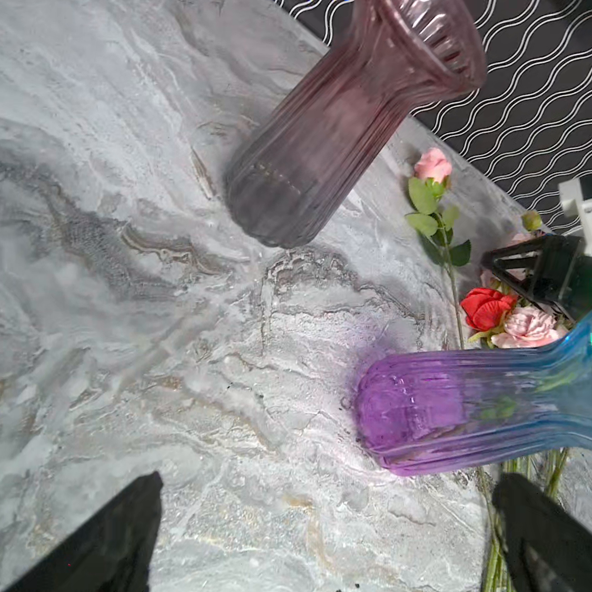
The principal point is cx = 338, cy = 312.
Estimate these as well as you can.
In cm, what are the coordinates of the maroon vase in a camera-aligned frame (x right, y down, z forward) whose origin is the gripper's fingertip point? [3.9, -16.7, 8.6]
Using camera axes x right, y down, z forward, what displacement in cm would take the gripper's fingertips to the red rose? [20.9, -4.4, 38.9]
